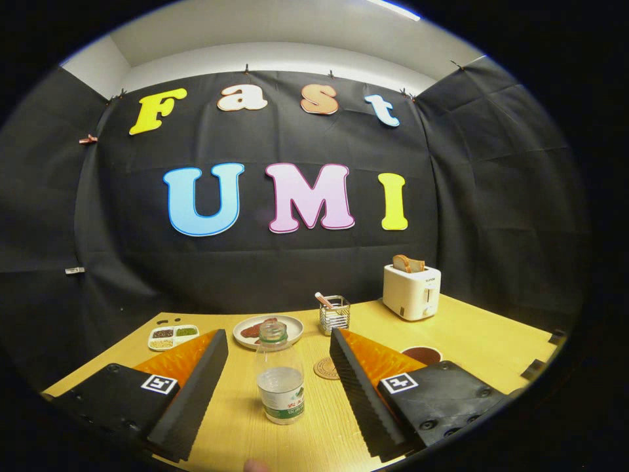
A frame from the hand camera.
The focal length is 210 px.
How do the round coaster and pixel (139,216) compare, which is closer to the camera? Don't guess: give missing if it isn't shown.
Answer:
The round coaster
